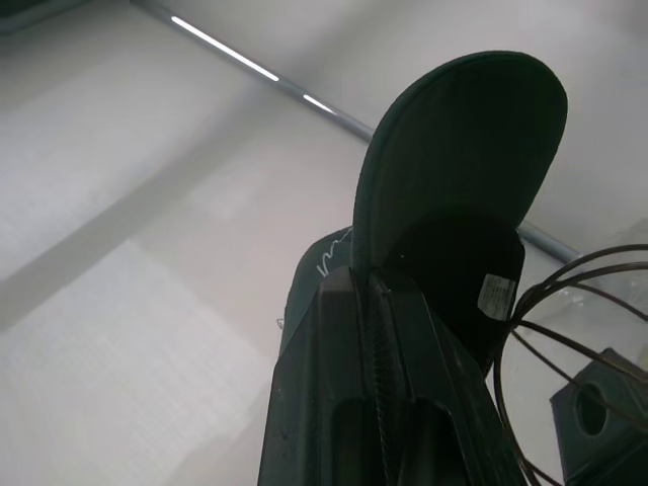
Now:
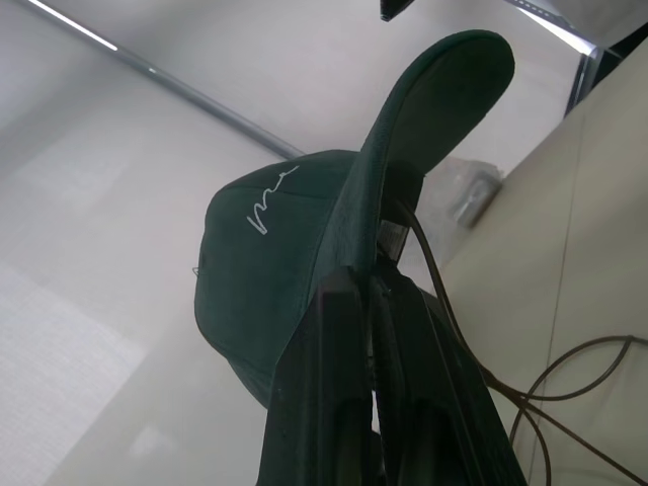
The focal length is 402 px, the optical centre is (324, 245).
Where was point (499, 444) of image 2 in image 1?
on the gripper
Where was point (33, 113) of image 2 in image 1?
[202, 143]
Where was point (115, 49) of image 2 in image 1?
[277, 79]
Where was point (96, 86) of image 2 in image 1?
[257, 116]
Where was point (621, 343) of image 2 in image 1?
out of view
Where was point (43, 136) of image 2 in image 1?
[208, 164]
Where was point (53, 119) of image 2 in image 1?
[217, 149]
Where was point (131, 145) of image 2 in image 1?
[285, 173]
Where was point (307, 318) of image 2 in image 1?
on the gripper
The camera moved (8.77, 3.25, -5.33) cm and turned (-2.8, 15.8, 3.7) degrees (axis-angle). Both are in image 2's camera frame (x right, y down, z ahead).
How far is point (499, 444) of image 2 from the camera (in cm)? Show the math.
Match in image 1: it moves with the camera, so can't triangulate
Estimated depth: about 6.0 cm
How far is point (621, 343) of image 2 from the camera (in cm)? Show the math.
Match in image 1: out of view, so can't triangulate
Estimated depth: about 30.1 cm
